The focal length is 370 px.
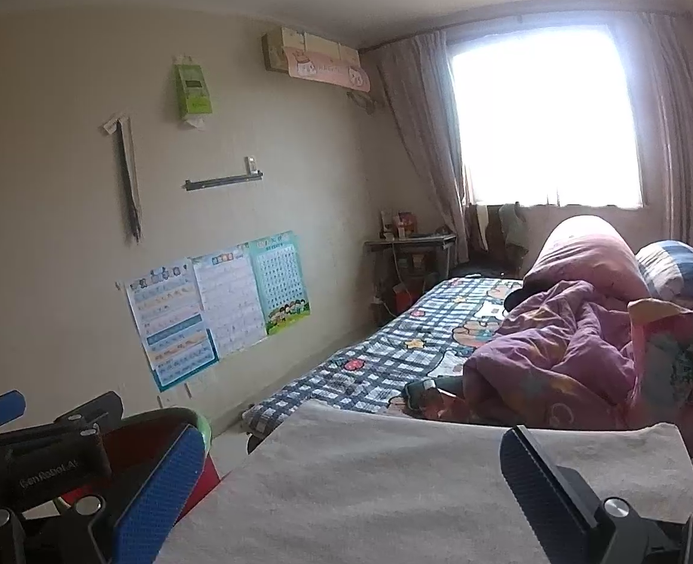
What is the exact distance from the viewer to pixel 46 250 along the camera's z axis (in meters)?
1.166

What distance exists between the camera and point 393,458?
376mm

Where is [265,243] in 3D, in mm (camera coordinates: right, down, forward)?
(-483, -237, 2177)

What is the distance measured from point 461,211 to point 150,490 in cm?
291.7

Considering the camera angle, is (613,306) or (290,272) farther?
(290,272)

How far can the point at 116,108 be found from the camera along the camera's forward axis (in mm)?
1384

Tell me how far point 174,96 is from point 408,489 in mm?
2041

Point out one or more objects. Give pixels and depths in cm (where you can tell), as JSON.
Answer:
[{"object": "towel", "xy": [381, 534], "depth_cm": 27.1}, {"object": "bin", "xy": [196, 424]}]

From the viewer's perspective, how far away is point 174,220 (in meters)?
1.692

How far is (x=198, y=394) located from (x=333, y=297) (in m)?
1.235

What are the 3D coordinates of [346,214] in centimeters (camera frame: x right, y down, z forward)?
(-0.1, -52.2, 282.2)

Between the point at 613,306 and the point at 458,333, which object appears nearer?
the point at 613,306

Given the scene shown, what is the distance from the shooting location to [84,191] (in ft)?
4.266

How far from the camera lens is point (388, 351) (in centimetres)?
144.7

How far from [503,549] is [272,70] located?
2.642m

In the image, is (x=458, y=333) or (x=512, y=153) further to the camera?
(x=512, y=153)

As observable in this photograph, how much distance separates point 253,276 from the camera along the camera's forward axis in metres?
2.106

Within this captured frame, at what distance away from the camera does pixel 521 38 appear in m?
2.150
